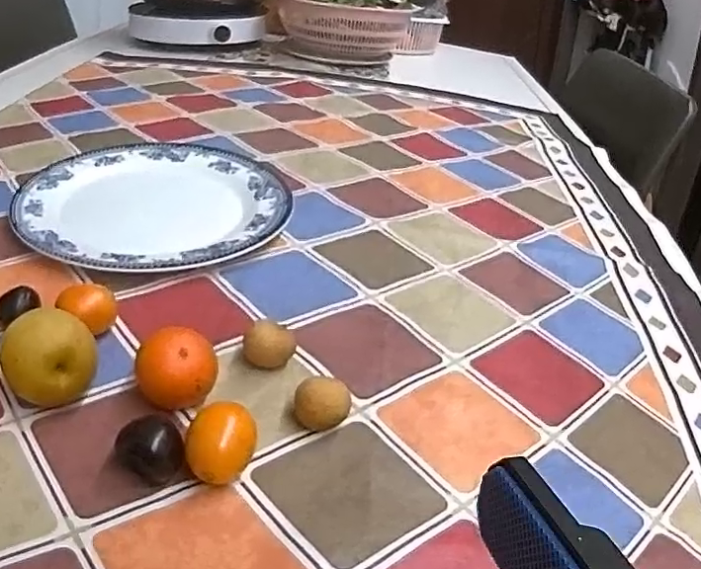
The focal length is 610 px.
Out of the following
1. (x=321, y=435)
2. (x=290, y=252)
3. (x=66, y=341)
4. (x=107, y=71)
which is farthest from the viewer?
(x=107, y=71)

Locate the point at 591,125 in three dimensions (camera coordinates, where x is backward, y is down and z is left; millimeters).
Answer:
(-903, -247, -395)

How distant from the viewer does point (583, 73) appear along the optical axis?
100.2 cm

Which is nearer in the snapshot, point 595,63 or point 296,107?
point 296,107

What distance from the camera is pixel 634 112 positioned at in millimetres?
826

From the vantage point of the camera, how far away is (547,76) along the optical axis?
2419mm

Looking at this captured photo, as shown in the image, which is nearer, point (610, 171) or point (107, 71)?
point (610, 171)

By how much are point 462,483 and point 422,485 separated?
21 millimetres

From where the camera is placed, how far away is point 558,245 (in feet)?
1.685

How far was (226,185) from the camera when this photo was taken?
501 millimetres

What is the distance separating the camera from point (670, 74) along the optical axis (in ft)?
6.271

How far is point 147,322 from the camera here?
341 mm

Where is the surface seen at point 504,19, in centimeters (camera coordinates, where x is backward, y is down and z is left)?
(-240.4, -112.1, -70.5)

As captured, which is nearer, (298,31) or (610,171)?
(610,171)

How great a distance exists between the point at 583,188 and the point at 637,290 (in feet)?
0.678

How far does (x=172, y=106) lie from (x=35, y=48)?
57.6cm

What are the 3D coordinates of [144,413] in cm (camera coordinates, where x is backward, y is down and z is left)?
(-28.2, 6.4, 9.9)

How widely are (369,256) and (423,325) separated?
0.083 m

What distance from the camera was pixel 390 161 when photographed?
61.1 centimetres

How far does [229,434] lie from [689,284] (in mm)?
441

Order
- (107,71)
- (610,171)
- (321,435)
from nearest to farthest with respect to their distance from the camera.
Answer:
(321,435) → (610,171) → (107,71)

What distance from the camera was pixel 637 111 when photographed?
2.686ft

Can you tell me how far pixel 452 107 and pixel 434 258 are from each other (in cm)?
45.6
